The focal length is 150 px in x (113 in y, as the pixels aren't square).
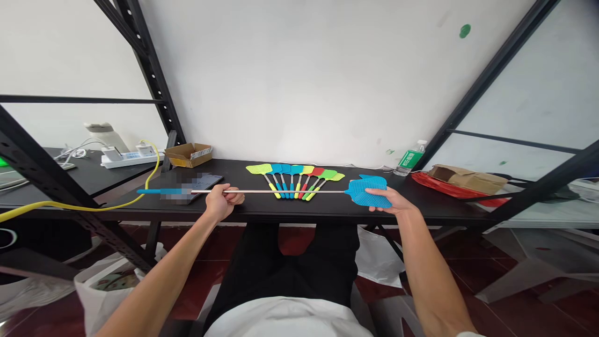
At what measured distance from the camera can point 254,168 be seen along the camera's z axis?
63.1cm

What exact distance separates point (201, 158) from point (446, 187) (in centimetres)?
99.7

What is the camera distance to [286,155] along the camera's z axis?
0.731 meters

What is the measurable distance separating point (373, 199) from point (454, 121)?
25.41 inches

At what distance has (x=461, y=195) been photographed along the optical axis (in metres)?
0.565

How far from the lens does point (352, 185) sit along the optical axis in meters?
0.398

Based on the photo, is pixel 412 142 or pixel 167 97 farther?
pixel 412 142

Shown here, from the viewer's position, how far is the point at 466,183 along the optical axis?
21.73 inches

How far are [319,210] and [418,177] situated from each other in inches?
21.81

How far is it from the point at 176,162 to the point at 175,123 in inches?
8.15

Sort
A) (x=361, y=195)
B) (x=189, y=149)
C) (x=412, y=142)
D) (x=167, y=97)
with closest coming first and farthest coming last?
1. (x=361, y=195)
2. (x=167, y=97)
3. (x=189, y=149)
4. (x=412, y=142)

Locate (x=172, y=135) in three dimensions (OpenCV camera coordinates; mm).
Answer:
(-520, -175, 596)

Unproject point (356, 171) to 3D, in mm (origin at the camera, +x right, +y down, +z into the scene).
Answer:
(269, 14, 736)

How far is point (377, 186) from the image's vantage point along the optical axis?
1.279 feet

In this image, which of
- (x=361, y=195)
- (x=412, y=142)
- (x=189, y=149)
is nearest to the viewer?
(x=361, y=195)

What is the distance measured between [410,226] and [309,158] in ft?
1.691

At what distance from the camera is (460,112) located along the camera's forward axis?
23.80 inches

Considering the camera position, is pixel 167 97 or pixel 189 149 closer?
pixel 167 97

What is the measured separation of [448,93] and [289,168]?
738mm

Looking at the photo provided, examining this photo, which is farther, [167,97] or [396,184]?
[396,184]

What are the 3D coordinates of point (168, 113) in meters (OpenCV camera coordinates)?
(-0.512, -0.283, 0.571)

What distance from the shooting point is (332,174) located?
0.644 metres

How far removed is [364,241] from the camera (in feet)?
3.614
